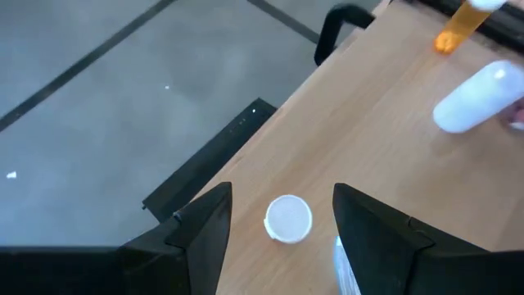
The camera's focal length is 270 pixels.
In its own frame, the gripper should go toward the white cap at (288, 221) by 0.4 cm right and 3.2 cm down.
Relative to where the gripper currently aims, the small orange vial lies 17.0 cm right and 7.1 cm up.
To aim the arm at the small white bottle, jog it 15.1 cm right and 3.2 cm up.
